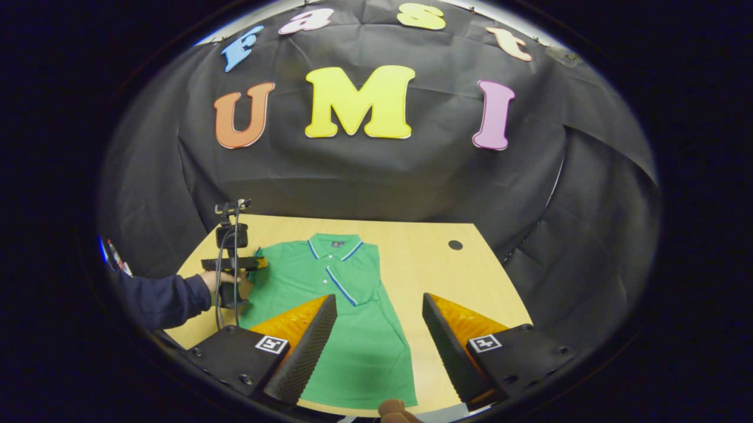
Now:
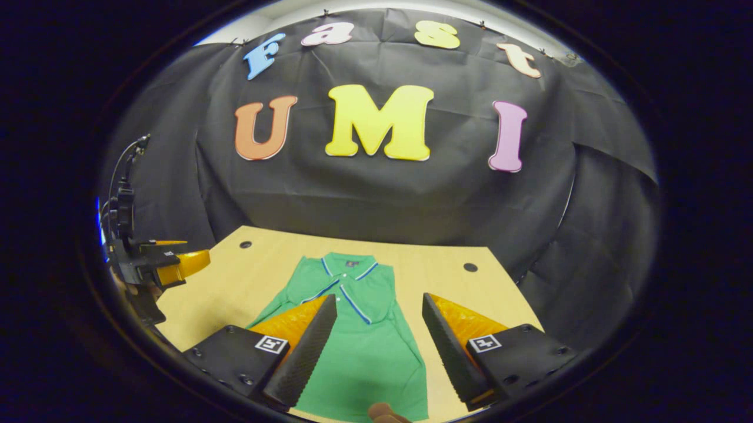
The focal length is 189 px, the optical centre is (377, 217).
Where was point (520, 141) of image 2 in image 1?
[507, 120]
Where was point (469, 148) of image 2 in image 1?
[452, 126]
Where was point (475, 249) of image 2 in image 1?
[460, 226]
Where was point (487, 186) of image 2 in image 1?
[471, 163]
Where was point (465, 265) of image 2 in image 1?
[449, 243]
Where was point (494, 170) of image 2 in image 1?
[479, 147]
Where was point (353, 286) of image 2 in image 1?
[339, 268]
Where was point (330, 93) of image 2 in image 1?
[308, 76]
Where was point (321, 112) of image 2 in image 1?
[299, 96]
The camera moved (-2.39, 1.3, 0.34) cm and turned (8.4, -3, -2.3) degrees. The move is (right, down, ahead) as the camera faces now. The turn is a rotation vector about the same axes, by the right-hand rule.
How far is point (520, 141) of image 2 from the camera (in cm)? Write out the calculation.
Same point in image 1: (507, 120)
Lens distortion: too large to triangulate
Depth ≈ 50.7 cm
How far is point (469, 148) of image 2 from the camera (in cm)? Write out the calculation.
Same point in image 1: (452, 126)
Lens distortion: too large to triangulate
Depth ≈ 55.7 cm
